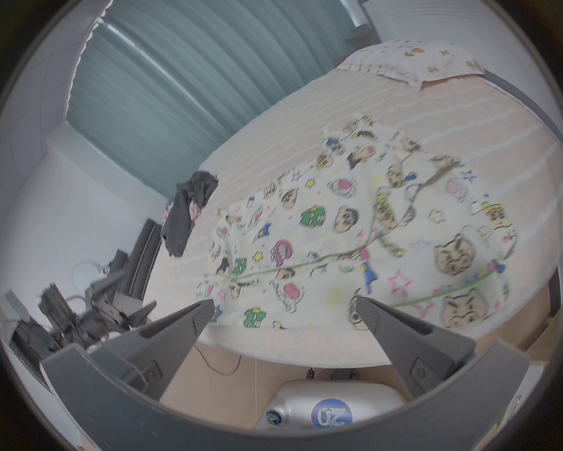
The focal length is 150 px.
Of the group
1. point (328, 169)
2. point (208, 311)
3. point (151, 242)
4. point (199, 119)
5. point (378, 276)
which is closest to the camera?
point (208, 311)

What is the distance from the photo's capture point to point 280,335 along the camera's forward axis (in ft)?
0.665

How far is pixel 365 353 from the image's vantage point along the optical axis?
13.4 cm

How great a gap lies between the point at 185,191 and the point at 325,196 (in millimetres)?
709

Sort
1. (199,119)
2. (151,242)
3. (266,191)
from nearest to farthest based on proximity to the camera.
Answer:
(266,191) < (199,119) < (151,242)

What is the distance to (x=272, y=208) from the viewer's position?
1.160ft

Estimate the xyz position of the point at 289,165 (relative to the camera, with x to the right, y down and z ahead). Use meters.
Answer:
(0.024, -0.167, 0.399)

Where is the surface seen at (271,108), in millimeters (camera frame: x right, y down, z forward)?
(-69, -897, 976)

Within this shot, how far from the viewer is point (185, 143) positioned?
59.76 inches

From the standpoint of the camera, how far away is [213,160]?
1.116m

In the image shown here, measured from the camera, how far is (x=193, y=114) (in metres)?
1.250

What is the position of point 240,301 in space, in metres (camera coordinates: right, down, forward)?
(-0.078, 0.144, 0.265)

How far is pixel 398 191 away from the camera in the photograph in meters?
0.185

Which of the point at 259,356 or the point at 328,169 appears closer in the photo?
the point at 259,356

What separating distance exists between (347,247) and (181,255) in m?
0.649

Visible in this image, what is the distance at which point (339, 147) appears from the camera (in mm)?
310

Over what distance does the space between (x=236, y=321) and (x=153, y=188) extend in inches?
108.90

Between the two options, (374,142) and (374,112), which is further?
(374,112)

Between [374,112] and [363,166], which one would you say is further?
[374,112]

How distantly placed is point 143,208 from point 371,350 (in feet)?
9.544

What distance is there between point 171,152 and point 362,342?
7.704 ft

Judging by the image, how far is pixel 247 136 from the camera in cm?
88.1

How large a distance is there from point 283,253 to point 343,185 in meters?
0.167
